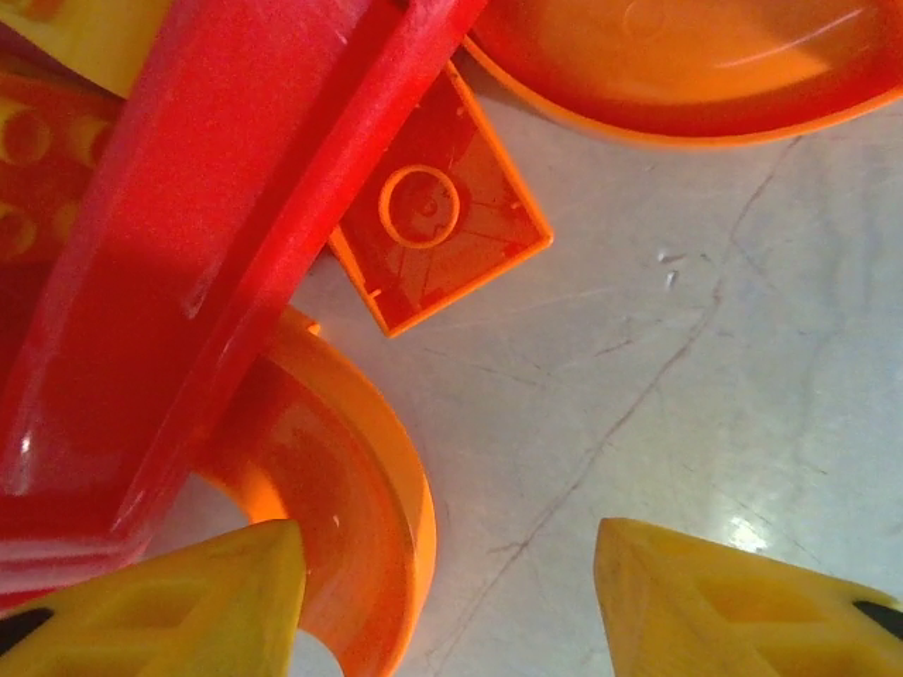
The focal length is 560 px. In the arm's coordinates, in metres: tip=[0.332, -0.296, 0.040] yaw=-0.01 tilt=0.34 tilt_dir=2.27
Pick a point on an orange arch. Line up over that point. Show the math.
Orange arch: pixel (360, 487)
Spot straight below the gripper: (469, 496)
Error right in the image ≈ -0.017 m
Error up in the image ≈ 0.009 m
Image right, in the arm's axes = (cos(yaw), sin(yaw)) = (cos(-0.01), sin(-0.01)) = (1.000, -0.010)
Image up, in the arm's axes = (-sin(yaw), cos(yaw)) = (0.010, 1.000)
Move = error right * image right + error up * image up = -0.017 * (1.000, -0.010) + 0.009 * (0.010, 1.000) = (-0.017, 0.009) m
New position = tip + move = (0.332, -0.296) + (-0.017, 0.009) = (0.315, -0.287) m
Distance to move = sqrt((-0.017)^2 + 0.009^2) = 0.019 m
Already lined up (within 0.02 m)? 0.019 < 0.02, so yes
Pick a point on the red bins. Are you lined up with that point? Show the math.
Red bins: pixel (213, 213)
Spot straight below the gripper: (469, 496)
Error right in the image ≈ -0.025 m
Error up in the image ≈ 0.056 m
Image right, in the arm's axes = (cos(yaw), sin(yaw)) = (cos(-0.01), sin(-0.01)) = (1.000, -0.010)
Image up, in the arm's axes = (-sin(yaw), cos(yaw)) = (0.010, 1.000)
Move = error right * image right + error up * image up = -0.025 * (1.000, -0.010) + 0.056 * (0.010, 1.000) = (-0.024, 0.056) m
New position = tip + move = (0.332, -0.296) + (-0.024, 0.056) = (0.308, -0.240) m
Distance to move = sqrt((-0.024)^2 + 0.056^2) = 0.061 m
Lined up (within 0.02 m)? 0.061 >= 0.02, so no
